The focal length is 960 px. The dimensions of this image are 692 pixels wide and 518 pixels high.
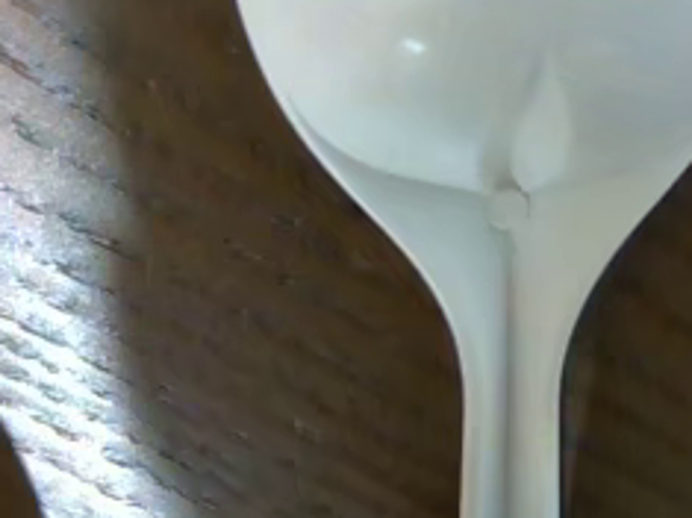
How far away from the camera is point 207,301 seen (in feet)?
0.27

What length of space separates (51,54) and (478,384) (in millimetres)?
41

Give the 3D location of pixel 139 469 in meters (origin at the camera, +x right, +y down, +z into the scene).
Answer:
(-0.018, 0.019, 0.088)

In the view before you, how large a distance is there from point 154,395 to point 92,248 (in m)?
0.01

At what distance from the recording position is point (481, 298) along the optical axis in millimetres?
77

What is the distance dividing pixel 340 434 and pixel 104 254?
0.03 metres

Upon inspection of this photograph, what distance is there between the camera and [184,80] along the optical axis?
74 mm

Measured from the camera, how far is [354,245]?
0.255ft

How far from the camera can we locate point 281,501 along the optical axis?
0.290 ft

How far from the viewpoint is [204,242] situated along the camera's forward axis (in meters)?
0.08

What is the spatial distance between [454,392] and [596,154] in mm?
24

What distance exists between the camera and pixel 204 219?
78 millimetres

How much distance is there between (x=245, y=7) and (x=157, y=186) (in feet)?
0.05

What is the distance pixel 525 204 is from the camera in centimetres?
7.4

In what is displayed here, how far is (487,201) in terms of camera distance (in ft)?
0.24

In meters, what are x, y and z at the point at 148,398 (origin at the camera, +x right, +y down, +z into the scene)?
(-0.017, 0.012, 0.085)

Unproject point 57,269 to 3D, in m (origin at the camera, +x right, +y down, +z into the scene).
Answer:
(-0.023, 0.001, 0.081)
